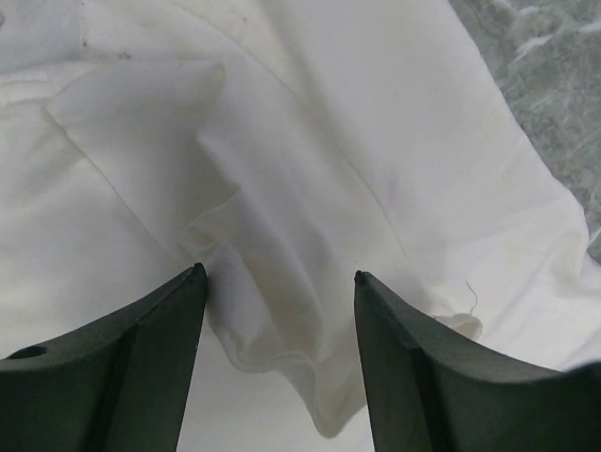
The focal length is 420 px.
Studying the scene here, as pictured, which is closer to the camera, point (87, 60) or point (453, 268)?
point (87, 60)

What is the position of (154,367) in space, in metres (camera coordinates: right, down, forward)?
(-0.034, 0.033, 0.098)

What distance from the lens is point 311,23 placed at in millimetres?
164

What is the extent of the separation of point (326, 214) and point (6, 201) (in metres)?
0.128

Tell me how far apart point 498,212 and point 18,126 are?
230mm

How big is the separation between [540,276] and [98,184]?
10.20 inches

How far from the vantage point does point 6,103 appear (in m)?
0.139

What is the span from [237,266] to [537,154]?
0.176 metres

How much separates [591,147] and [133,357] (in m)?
0.267

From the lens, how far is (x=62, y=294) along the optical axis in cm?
16.8

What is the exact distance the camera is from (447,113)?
7.88 inches

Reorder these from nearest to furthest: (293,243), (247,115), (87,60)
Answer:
(87,60)
(247,115)
(293,243)

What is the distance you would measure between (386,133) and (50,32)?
0.136m

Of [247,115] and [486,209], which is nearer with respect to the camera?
[247,115]

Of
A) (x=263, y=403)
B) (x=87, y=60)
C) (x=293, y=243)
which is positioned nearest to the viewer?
(x=87, y=60)

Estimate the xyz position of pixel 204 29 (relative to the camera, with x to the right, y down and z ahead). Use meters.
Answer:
(-0.035, -0.072, 0.152)

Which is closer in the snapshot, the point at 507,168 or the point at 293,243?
the point at 293,243

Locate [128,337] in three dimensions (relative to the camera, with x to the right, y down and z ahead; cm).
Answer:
(-3.5, 2.3, 8.5)

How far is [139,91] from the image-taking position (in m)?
0.149

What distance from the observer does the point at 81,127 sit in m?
0.148

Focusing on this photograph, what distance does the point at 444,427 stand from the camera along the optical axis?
61 millimetres

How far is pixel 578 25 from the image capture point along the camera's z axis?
20.8cm

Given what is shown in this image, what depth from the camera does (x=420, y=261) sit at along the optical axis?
0.227 metres
